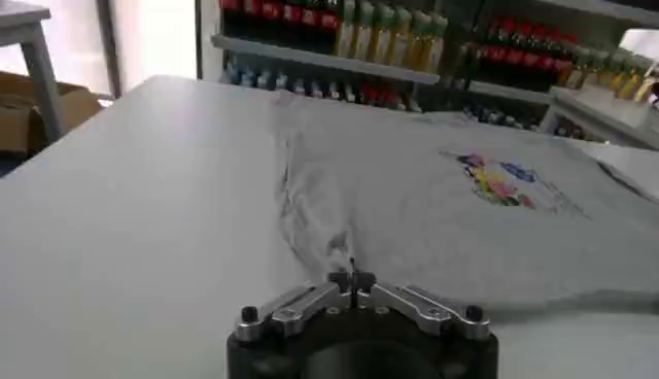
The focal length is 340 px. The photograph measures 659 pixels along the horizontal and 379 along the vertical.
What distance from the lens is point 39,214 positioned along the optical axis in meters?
0.269

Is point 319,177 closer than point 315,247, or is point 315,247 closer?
point 315,247

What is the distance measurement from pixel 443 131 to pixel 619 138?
2.592 feet

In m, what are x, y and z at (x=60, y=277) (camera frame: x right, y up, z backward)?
(-0.180, -0.056, -0.225)

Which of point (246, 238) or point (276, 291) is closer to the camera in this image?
point (276, 291)

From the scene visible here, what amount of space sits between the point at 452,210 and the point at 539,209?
12.9 cm

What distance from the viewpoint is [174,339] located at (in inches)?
8.04

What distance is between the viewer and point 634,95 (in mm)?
1469

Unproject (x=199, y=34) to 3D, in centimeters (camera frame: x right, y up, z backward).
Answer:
(-44.4, 54.0, -114.4)

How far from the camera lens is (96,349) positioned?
0.191m

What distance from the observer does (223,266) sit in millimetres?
258

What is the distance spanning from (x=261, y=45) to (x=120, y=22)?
1008mm

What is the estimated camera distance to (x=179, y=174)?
0.351 meters

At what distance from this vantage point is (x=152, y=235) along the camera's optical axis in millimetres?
272

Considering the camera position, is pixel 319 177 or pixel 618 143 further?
pixel 618 143

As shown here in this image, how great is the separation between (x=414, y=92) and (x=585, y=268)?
4.460 ft

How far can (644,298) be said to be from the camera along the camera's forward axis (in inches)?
12.14
